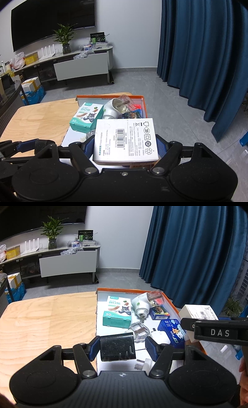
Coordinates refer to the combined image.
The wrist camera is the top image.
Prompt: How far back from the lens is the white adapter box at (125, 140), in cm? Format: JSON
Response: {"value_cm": 12.1}

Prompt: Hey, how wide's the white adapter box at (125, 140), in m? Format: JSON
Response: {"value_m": 0.067}

